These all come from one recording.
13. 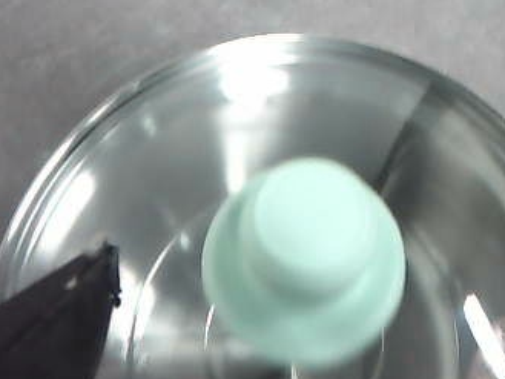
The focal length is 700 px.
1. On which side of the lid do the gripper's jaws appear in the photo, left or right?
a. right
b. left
a
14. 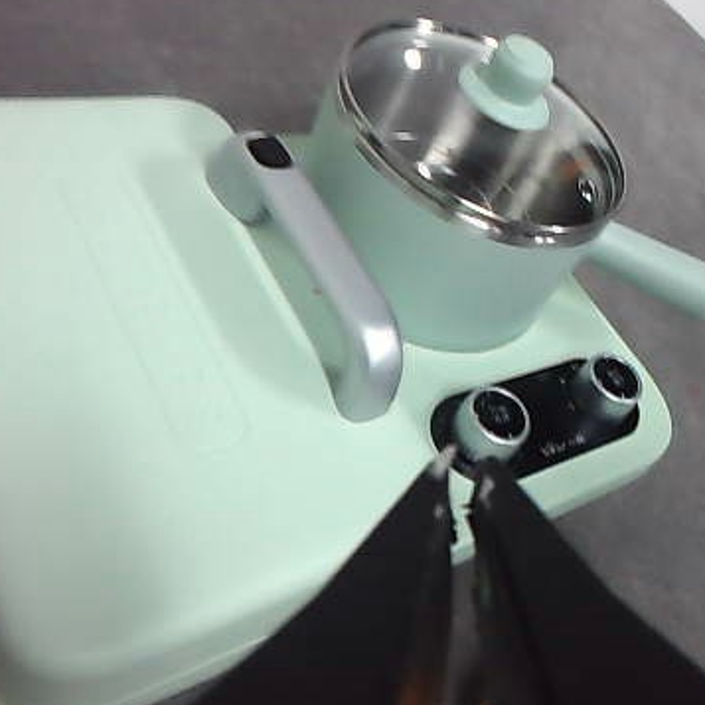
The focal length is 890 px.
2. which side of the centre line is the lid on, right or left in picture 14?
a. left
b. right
b
